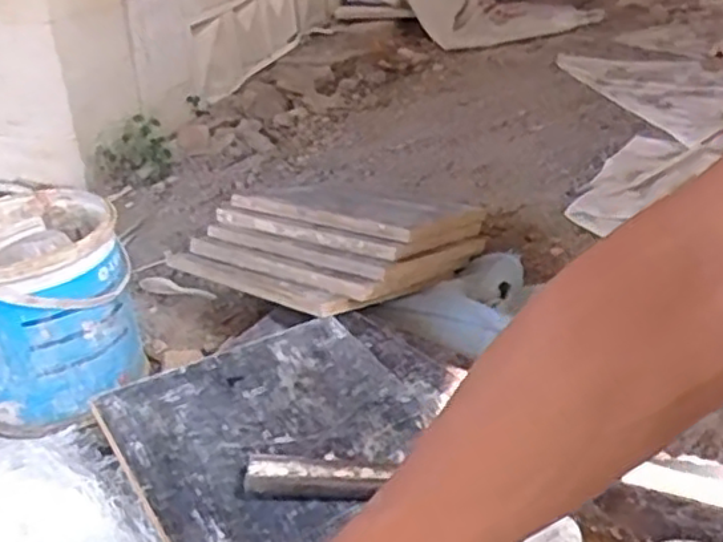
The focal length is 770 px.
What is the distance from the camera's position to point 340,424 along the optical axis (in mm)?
657

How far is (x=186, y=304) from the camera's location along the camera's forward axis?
933 millimetres

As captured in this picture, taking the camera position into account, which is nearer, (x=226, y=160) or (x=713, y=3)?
(x=226, y=160)

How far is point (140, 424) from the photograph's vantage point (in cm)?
63.5

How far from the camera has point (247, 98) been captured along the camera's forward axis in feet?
5.028

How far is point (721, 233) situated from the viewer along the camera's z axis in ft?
0.954

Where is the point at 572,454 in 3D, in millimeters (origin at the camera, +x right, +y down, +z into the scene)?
(88, 77, 325)

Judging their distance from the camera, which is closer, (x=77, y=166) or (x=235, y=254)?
(x=235, y=254)

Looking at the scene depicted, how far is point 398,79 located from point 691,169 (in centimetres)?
77.0

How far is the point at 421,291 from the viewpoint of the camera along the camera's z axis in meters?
0.894

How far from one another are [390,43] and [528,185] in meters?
0.901

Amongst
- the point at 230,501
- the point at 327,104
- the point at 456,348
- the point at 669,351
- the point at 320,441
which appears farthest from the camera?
the point at 327,104

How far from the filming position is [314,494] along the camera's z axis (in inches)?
22.85

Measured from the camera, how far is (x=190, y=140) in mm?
1405

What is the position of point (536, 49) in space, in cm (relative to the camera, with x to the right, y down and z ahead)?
(42.4, -53.8, 189.3)

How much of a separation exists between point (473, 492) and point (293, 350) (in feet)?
1.332

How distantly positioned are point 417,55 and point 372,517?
5.574 ft

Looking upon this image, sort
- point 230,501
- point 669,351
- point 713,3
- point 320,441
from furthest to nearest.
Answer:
point 713,3
point 320,441
point 230,501
point 669,351

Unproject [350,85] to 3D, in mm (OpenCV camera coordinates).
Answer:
(-25, -412, 1720)

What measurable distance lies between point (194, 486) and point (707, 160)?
1042 mm

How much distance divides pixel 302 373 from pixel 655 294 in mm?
440

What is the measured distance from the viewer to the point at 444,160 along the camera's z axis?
1.336m

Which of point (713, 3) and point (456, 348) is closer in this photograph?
point (456, 348)
